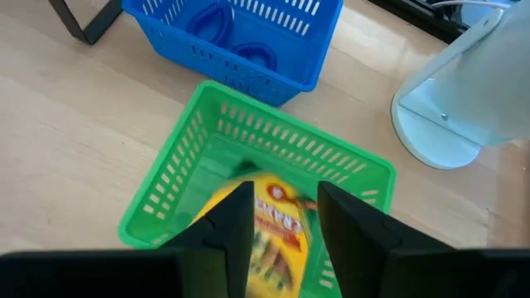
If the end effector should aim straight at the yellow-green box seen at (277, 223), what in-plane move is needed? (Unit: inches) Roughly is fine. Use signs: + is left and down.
0, 2

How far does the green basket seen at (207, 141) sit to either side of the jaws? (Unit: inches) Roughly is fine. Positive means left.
2

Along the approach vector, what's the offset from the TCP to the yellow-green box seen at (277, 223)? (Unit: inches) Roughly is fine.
2

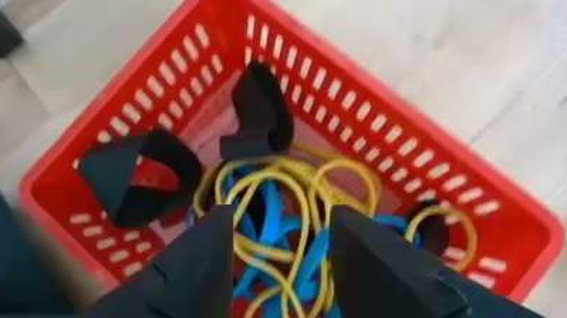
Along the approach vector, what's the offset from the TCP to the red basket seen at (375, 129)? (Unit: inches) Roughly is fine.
3

